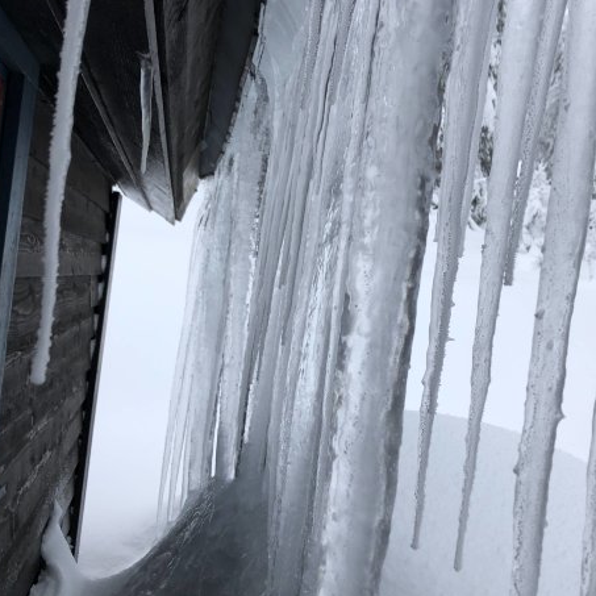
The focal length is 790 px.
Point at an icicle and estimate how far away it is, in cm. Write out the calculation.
Location: (145, 105)
Opposite edges: (142, 173), (146, 54)
Apparent size = sqrt((146 - 142)**2 + (173 - 54)**2) = 119 px
Actual size ~ 33.0 cm
Depth = focal length * actual size / apparent size = 790 * 33.0 / 119 = 219.1 cm
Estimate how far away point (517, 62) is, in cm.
157.4
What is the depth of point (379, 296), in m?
1.435
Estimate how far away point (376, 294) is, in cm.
143.5
